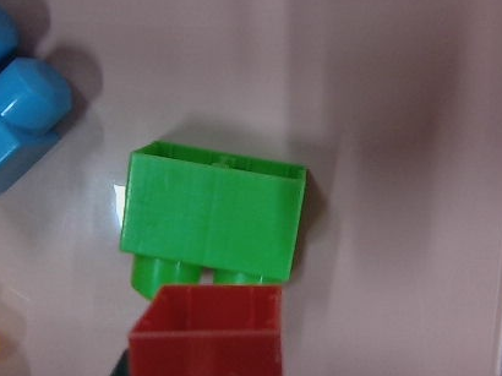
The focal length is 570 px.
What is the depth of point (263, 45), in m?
0.229
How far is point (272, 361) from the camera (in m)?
0.120
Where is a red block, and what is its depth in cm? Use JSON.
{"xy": [206, 341], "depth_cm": 12.0}
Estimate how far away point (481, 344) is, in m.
0.240
